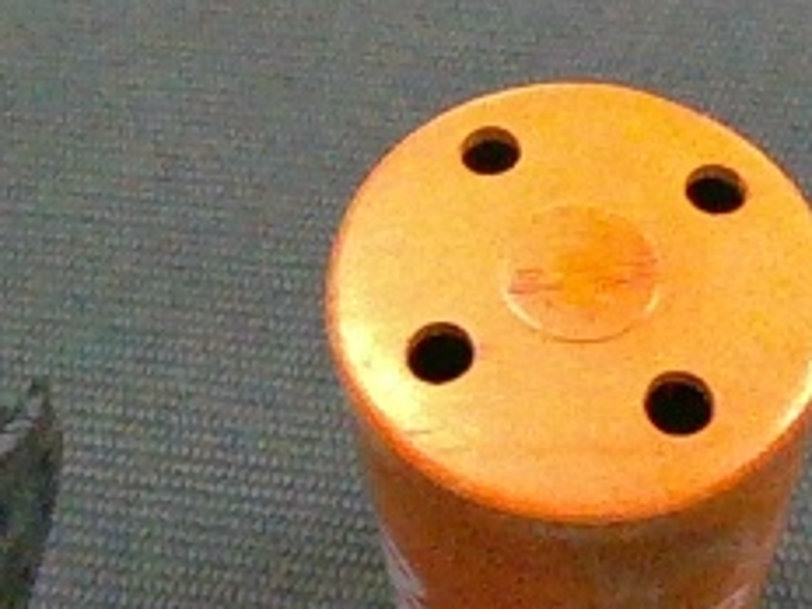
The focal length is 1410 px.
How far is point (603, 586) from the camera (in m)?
0.118
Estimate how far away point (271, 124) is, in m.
0.243
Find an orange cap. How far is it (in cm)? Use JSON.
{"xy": [589, 432], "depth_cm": 11.2}
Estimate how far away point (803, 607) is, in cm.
18.4
